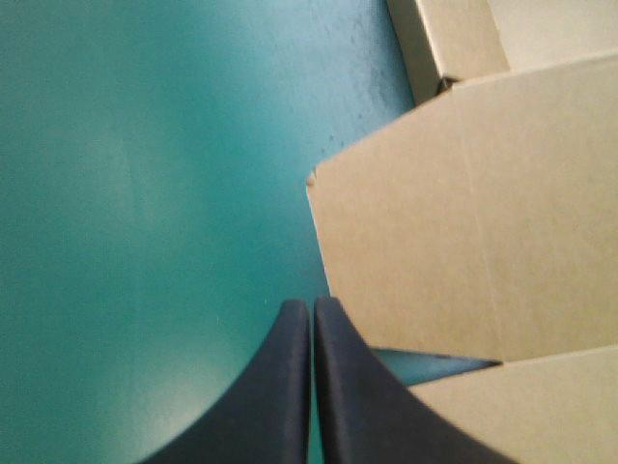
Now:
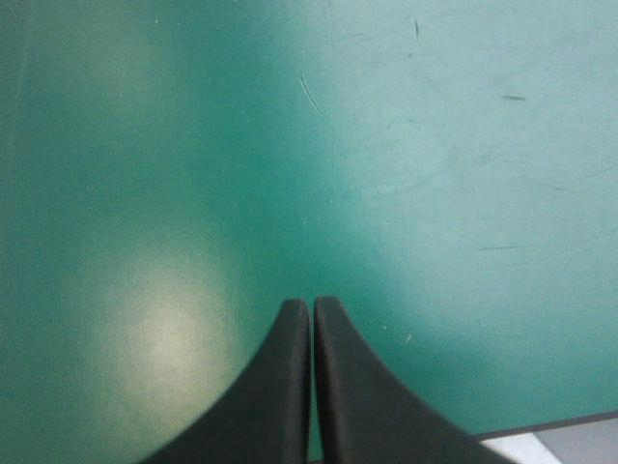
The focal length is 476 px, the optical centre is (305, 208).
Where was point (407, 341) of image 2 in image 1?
out of view
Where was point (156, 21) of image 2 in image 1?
[221, 320]
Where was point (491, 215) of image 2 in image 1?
hidden
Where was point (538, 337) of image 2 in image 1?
out of view
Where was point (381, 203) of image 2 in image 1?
hidden
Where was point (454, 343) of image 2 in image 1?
out of view
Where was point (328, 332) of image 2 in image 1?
on the gripper
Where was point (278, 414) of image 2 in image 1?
on the gripper
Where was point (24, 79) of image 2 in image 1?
[139, 365]
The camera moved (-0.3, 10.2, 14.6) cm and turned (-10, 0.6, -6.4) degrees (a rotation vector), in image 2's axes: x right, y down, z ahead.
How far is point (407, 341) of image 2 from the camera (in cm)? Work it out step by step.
In image 1: out of view, so can't triangulate
Estimated depth ~ 19.4 cm
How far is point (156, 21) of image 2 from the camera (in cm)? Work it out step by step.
In image 1: (221, 320)
Lens distortion: small
With the camera's turn undone = (221, 320) rotated by (10, -0.6, 6.4) degrees = (211, 225)
Disparity in y = 225 - 21 = 204 px
Pixels from centre = 225 - 208 = 17 px
Depth = (focal length * move down - pixels from centre * move ahead) / disparity = (476 * 10.2 - 17 * 14.6) / 204 = (4855.2 - 248.2) / 204 = 4607 / 204 = 22.6 cm
